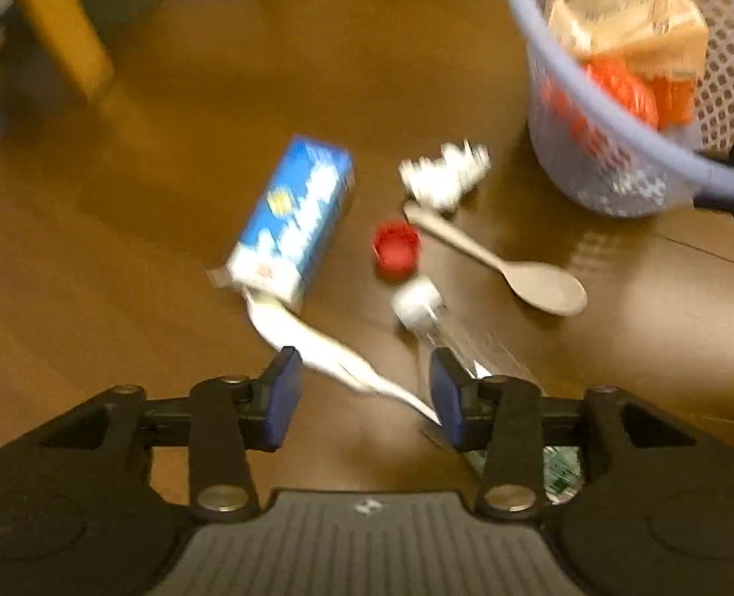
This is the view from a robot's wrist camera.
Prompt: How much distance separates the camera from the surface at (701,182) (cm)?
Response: 17.9 centimetres.

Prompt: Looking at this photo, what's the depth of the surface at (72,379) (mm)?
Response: 365 millimetres.

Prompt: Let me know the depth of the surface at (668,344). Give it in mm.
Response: 339 millimetres.

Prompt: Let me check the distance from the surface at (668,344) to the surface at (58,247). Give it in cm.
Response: 55.0 centimetres.

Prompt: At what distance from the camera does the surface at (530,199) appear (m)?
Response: 0.388 metres.

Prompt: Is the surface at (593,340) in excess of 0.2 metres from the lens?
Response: Yes.

